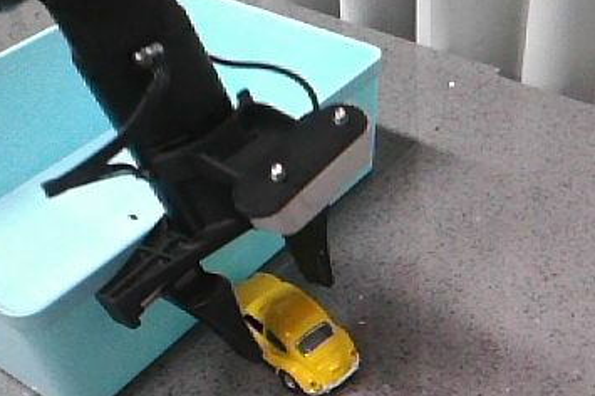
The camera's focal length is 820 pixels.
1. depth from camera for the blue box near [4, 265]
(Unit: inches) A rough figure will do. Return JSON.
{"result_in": 23}
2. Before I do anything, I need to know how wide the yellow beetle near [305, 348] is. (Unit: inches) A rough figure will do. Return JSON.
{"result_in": 2}
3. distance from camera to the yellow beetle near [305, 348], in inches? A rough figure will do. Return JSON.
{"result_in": 19}
